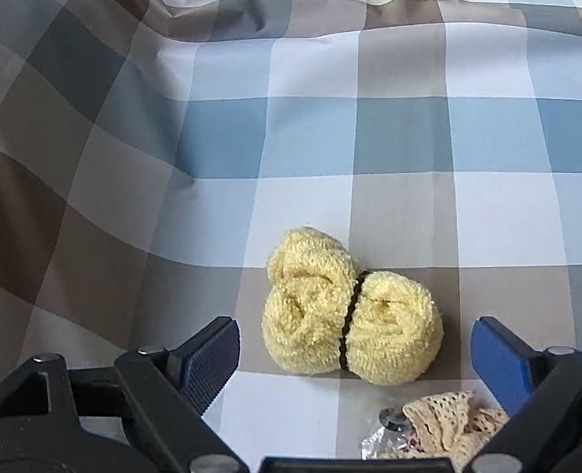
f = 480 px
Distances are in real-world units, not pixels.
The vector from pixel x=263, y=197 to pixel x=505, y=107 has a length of 16 cm.
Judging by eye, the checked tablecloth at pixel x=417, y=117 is 29 cm from the camera.
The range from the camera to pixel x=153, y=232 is 28 cm.
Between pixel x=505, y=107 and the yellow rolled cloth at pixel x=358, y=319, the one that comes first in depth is the yellow rolled cloth at pixel x=358, y=319.
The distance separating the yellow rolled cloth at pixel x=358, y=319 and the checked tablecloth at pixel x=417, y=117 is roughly 15 cm.
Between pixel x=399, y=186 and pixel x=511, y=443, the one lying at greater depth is pixel x=399, y=186.
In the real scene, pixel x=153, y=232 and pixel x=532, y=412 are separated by 25 cm, point to point.
